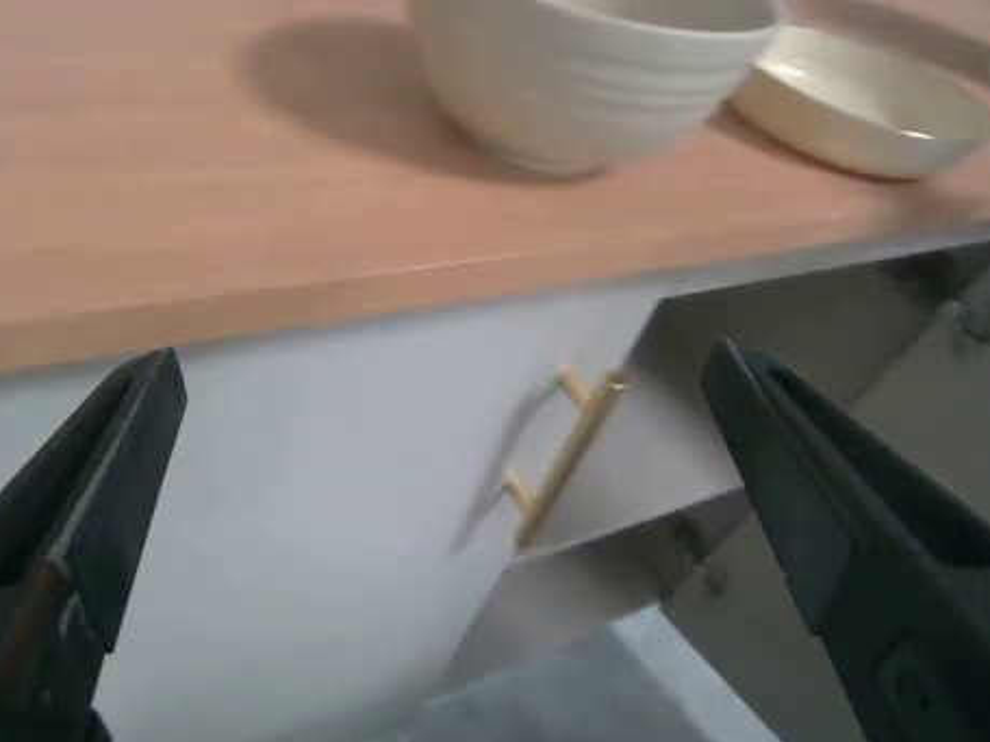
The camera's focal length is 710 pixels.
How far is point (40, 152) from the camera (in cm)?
23.0
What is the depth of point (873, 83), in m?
0.430
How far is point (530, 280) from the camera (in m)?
0.260
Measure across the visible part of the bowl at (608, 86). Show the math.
True span ≈ 11.4 cm
Endpoints: (433, 86), (734, 86)
Span in the image = 734 - 433 = 301 px
